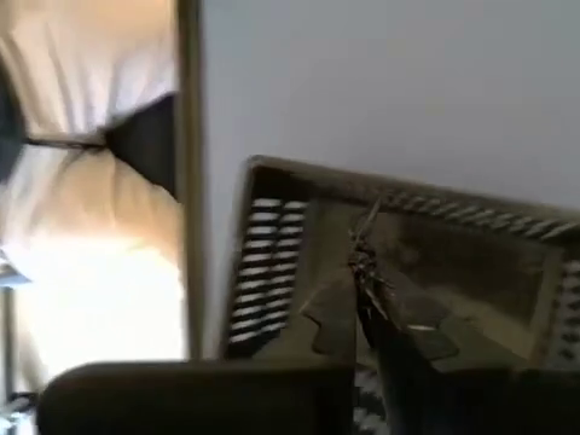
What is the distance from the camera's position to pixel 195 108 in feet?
0.849

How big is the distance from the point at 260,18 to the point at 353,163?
0.107 metres

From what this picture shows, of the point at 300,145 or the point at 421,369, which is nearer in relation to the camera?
the point at 421,369

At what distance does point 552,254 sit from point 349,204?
0.094 metres

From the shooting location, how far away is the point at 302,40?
224 millimetres

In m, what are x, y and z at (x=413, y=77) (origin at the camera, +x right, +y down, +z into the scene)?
(0.063, -0.071, 0.195)

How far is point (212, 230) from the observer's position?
0.255 m

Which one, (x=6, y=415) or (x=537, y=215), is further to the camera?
(x=6, y=415)

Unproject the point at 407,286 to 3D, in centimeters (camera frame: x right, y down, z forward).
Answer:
(2.6, 1.5, 8.4)

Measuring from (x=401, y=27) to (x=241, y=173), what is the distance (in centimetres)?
12.2

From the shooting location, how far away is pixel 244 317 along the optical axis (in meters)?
0.190

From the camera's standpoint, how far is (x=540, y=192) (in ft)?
0.555

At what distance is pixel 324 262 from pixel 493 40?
137 mm

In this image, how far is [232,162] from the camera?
0.247 metres

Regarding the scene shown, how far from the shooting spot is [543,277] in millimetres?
159

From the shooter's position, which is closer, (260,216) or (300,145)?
(260,216)

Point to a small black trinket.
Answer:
(363, 236)

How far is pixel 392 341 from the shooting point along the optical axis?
0.264ft
